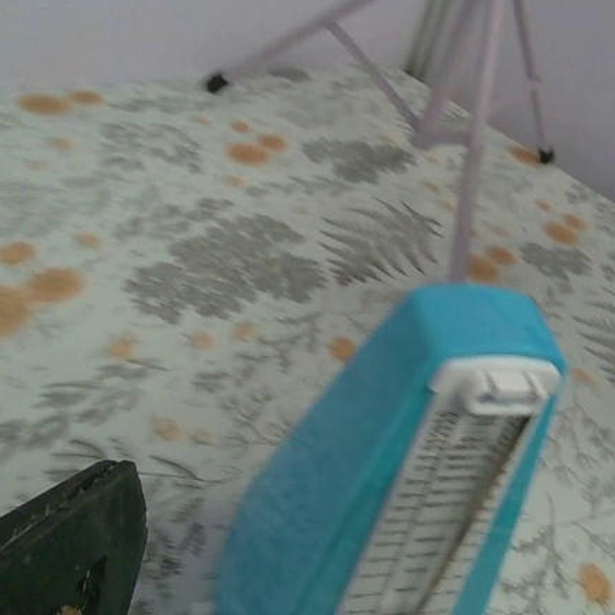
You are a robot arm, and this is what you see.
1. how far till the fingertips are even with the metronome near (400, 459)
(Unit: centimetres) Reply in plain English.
Along the gripper's pointing direction, the metronome near (400, 459) lies ahead of the fingertips by 4.6 cm.
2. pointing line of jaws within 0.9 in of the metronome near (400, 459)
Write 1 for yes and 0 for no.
0
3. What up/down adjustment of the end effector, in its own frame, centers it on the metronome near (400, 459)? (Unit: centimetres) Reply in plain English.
The gripper's vertical error to the metronome near (400, 459), expressed in its own frame, is 3.4 cm down.
